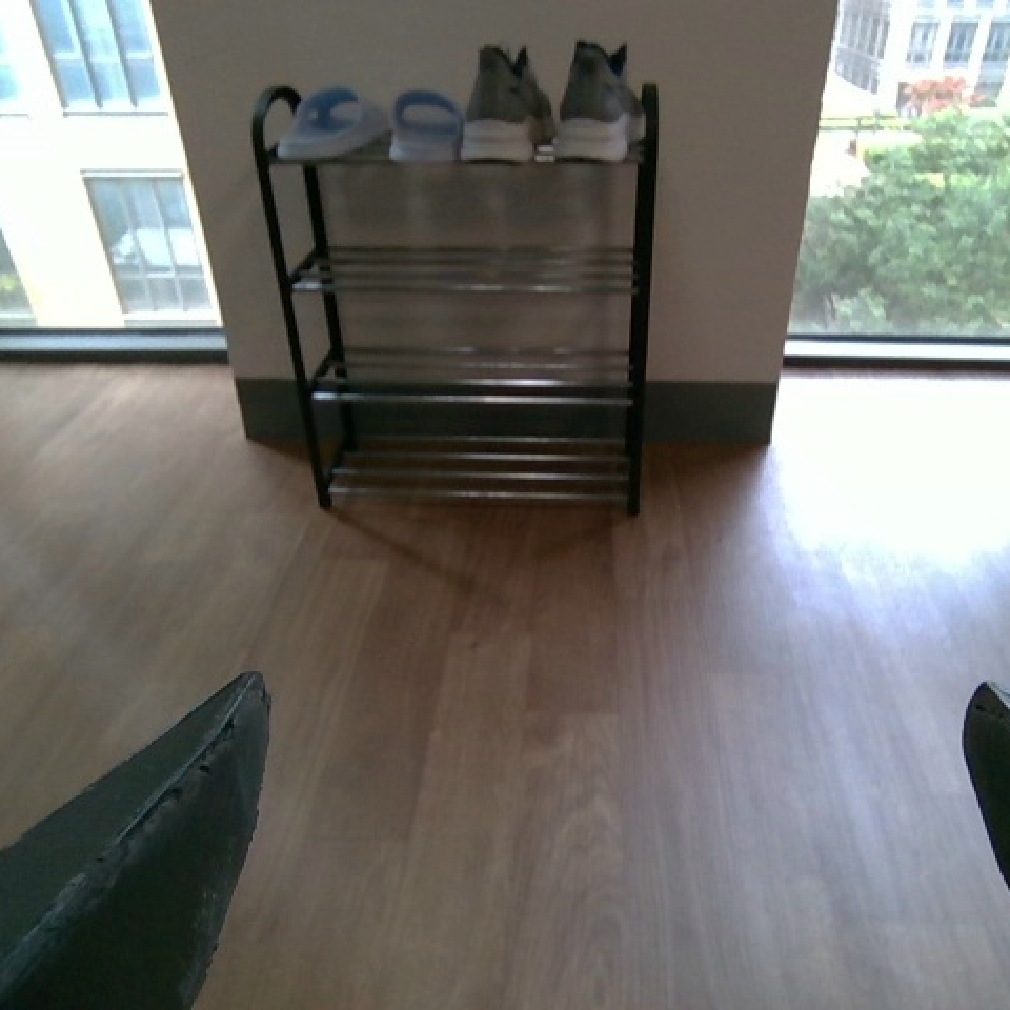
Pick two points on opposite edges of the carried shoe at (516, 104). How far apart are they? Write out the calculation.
Real span ≈ 10.1 cm
Edges: (470, 102), (550, 107)
Span in pixels = √((550 - 470)² + (107 - 102)²) = 80 px
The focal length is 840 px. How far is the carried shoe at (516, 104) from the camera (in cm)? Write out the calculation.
Depth = focal length × real span / span in pixels = 840 × 10.1 / 80 = 106.0 cm
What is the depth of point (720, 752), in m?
0.883
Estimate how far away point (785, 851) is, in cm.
78.3
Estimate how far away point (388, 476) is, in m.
1.342
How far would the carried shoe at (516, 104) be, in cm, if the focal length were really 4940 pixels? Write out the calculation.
Depth = focal length × real span / span in pixels = 4940 × 10.1 / 80 = 623.7 cm
